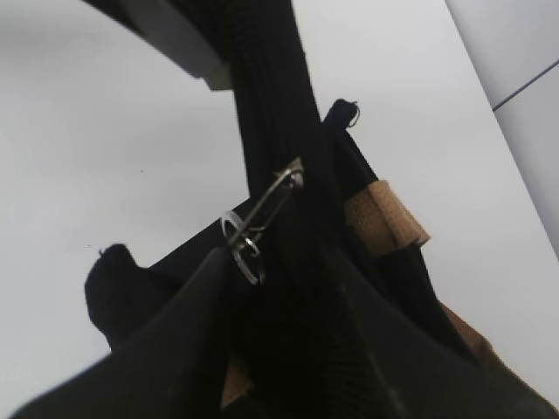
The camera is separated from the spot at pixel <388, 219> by 0.159 metres.
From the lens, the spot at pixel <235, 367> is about 0.130 metres away.
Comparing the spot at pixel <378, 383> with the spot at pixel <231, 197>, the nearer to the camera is the spot at pixel <378, 383>.
